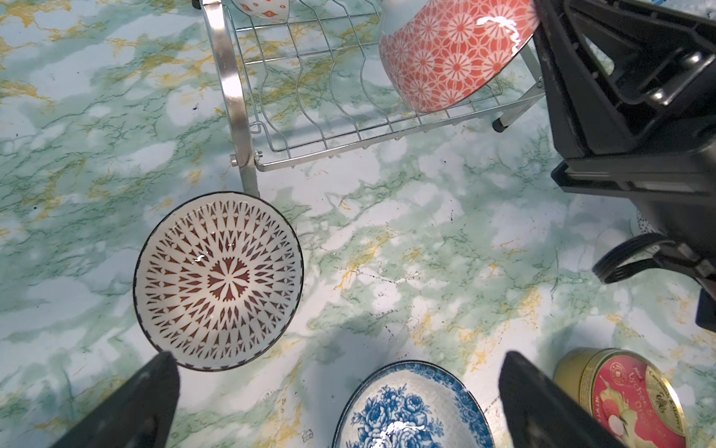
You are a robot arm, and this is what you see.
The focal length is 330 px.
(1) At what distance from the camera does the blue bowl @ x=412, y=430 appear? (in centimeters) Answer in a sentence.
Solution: The range from the camera to the blue bowl @ x=412, y=430 is 29.5 centimeters.
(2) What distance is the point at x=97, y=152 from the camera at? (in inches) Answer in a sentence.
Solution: The point at x=97, y=152 lies at roughly 11.1 inches from the camera.
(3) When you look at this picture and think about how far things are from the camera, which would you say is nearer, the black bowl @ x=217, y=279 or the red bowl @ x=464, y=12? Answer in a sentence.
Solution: Of the two, the black bowl @ x=217, y=279 and the red bowl @ x=464, y=12, the one nearest the camera is the red bowl.
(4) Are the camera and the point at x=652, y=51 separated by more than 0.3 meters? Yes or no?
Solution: no
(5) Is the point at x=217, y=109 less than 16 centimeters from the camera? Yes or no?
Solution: no
